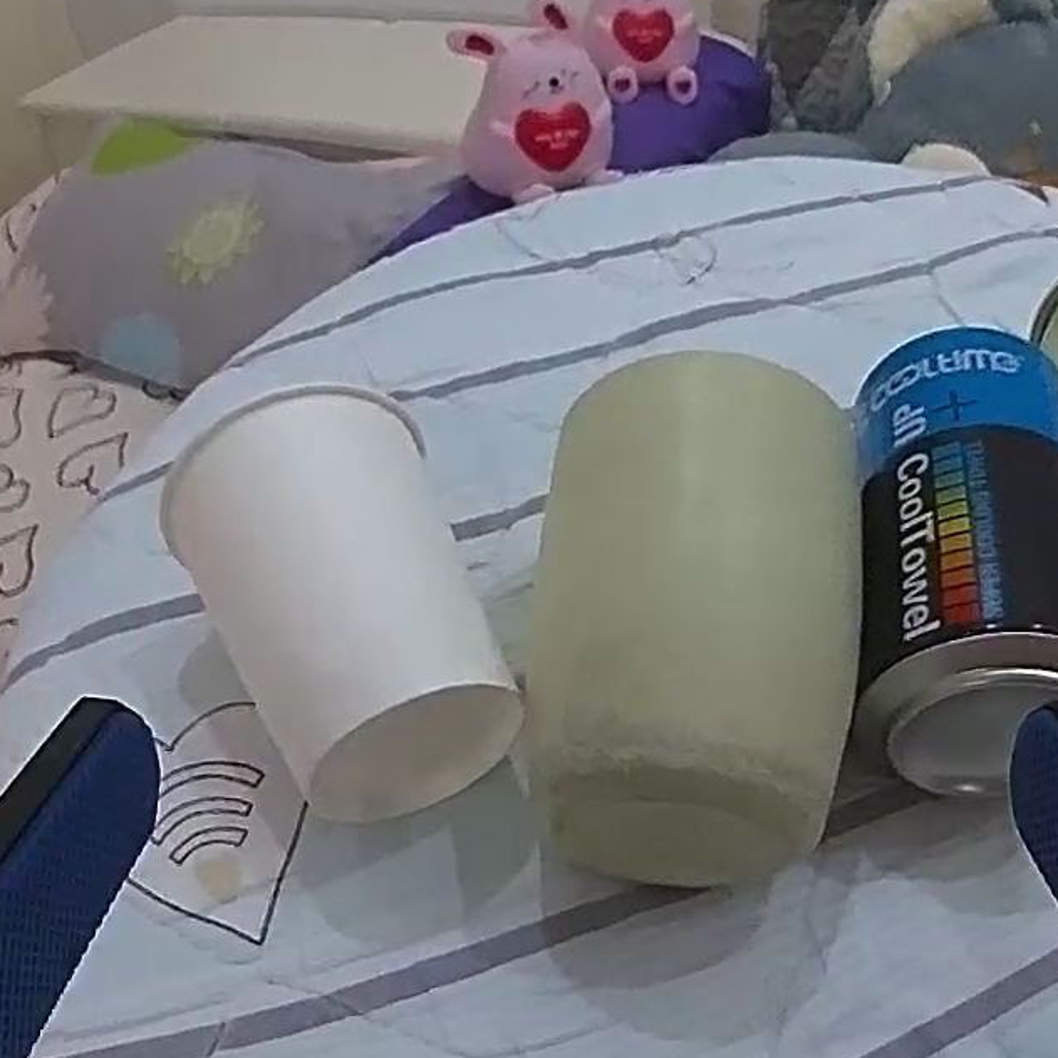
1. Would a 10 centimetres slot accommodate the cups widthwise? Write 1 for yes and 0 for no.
1
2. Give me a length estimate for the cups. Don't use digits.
Ten centimetres.
